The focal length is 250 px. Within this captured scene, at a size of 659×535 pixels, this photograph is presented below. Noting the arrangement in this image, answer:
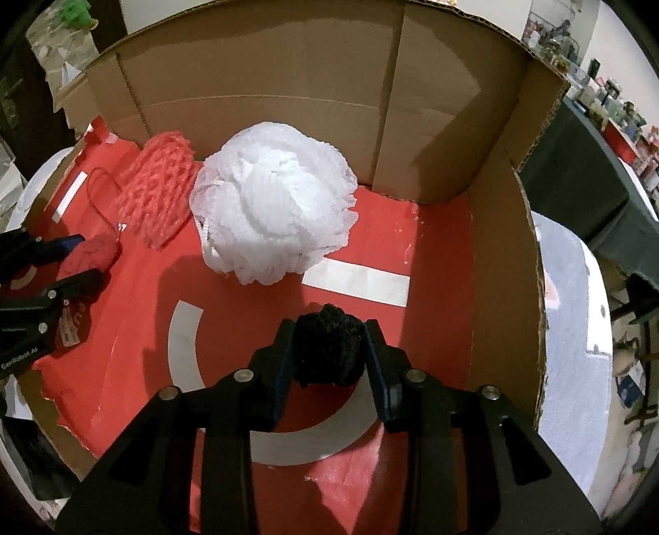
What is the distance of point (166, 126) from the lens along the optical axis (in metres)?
0.164

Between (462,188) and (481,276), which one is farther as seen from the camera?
(462,188)

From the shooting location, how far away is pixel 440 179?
0.153 metres

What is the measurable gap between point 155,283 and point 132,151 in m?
0.157

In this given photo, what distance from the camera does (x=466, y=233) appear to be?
0.468ft

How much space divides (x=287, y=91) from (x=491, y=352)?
6.89 inches

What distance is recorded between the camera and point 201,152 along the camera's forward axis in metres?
0.188

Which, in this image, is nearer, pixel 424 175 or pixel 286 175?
pixel 286 175

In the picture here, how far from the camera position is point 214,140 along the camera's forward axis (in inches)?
6.81

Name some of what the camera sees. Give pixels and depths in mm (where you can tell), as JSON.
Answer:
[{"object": "white mesh bath pouf", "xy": [276, 206]}, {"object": "coral knitted sponge", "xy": [159, 198], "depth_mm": 133}, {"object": "black fuzzy ball", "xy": [330, 350], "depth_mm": 102}]

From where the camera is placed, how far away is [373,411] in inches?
4.64

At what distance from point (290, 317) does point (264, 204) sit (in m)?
0.067

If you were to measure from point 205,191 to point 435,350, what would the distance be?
0.514 ft

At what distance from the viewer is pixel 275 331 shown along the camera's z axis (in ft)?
0.451

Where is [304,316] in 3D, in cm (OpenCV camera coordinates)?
(-1.1, 2.5, 11.6)

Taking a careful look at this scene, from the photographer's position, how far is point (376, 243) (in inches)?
6.48

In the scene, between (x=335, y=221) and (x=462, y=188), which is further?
(x=462, y=188)

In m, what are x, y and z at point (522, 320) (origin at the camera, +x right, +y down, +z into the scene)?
(0.074, 0.022, 0.074)
